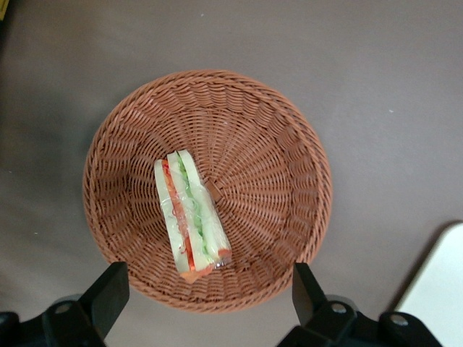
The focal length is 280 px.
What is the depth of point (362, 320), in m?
0.10
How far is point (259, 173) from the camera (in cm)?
35.7
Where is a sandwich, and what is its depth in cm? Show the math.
Location: (192, 217)
Endpoints: (165, 224), (213, 204)
Size in pixels = sqrt((213 - 165)**2 + (224 - 204)**2) = 52 px
Actual size ~ 5.4 cm
Depth = focal length * actual size / size in pixels = 280 * 5.4 / 52 = 29.1 cm
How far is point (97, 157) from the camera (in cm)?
32.2
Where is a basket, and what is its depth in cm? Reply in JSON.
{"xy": [289, 144], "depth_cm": 33.5}
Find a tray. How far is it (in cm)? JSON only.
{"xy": [441, 289], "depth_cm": 38.7}
